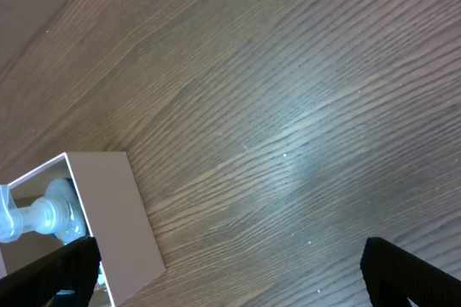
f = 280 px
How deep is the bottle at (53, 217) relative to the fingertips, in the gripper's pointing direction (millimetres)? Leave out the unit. 173
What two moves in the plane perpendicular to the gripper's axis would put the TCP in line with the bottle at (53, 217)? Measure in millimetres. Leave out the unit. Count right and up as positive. [-192, -120]
